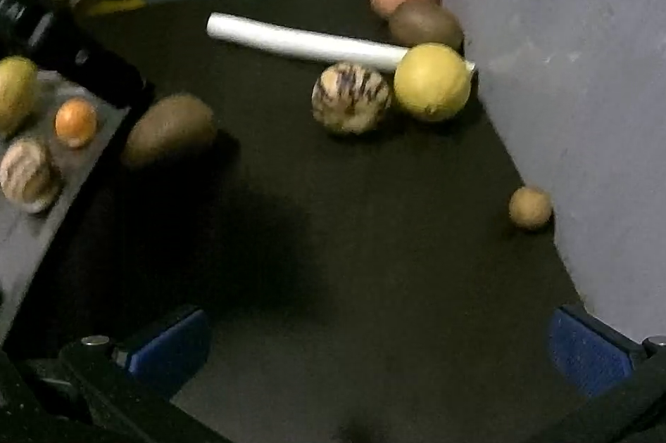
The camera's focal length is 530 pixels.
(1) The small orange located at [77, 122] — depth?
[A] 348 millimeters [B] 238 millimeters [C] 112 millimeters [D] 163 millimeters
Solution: [A]
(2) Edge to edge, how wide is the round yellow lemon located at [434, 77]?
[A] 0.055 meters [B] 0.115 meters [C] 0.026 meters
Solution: [A]
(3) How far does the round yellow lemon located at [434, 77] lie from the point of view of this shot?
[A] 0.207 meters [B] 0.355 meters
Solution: [B]
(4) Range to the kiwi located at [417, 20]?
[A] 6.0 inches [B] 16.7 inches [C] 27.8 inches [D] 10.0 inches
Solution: [B]
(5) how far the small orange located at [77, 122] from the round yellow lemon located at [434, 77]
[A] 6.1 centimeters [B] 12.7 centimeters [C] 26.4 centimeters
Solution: [C]
